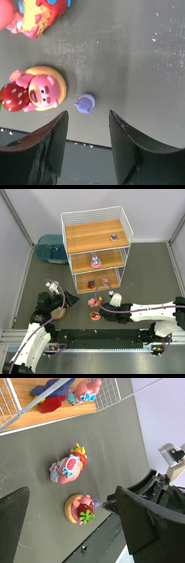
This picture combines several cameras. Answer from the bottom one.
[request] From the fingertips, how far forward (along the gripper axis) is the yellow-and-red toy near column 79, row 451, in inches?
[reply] The gripper's remaining advance to be level with the yellow-and-red toy near column 79, row 451 is 5.5in.
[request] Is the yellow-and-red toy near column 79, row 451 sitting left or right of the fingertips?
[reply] Relative to the gripper, the yellow-and-red toy near column 79, row 451 is on the right.
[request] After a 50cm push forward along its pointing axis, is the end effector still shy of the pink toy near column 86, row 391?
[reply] No
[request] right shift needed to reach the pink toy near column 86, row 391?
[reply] Yes
